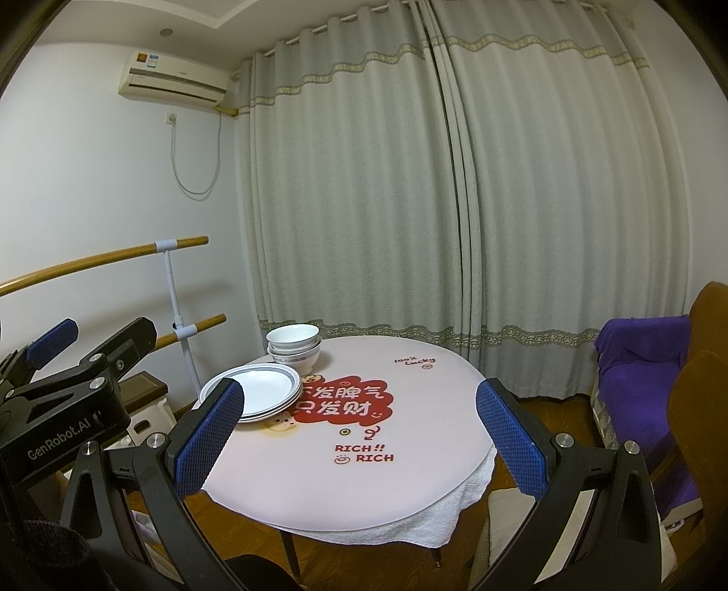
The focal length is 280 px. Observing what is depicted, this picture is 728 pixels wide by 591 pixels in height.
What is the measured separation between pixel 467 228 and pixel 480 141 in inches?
16.50

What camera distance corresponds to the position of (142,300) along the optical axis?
1213 mm

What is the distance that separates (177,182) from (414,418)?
1816mm

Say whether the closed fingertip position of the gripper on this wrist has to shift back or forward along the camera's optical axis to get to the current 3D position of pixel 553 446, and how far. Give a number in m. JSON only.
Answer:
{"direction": "back", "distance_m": 0.063}

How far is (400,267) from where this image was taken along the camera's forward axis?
1.411 metres

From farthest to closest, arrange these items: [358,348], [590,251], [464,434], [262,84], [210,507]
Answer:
[262,84] > [590,251] > [210,507] > [358,348] > [464,434]

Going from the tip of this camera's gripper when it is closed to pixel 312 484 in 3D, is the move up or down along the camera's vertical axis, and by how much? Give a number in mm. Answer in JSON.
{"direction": "down", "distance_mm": 190}

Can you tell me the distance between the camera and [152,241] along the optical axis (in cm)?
128.6

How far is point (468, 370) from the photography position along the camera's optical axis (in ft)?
1.709

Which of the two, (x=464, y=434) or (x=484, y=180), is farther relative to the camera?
(x=484, y=180)

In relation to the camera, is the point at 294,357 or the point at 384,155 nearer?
the point at 294,357

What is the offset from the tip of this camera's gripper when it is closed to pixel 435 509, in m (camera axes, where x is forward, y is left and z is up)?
(0.116, -0.086, -0.199)

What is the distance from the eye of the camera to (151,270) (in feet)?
4.133

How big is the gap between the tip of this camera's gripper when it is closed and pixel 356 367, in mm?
485

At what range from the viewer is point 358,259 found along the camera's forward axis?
4.902ft

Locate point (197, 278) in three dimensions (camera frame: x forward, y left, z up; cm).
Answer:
(159.9, 103.1, 14.6)

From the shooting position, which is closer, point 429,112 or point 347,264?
point 429,112

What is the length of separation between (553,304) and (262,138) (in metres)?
1.927

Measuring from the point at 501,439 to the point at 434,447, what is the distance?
286 millimetres

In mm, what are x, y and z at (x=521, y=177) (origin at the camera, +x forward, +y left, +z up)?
(1015, -730, 552)

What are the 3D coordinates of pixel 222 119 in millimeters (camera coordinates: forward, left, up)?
(1593, 1010, 1349)

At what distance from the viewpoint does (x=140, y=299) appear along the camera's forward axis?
47.35 inches

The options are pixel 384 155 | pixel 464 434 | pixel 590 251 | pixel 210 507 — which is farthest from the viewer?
pixel 384 155

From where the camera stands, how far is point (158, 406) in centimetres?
100.4

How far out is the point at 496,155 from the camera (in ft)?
3.386

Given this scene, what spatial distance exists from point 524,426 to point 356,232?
143.7cm

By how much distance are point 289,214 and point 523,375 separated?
1.600 m
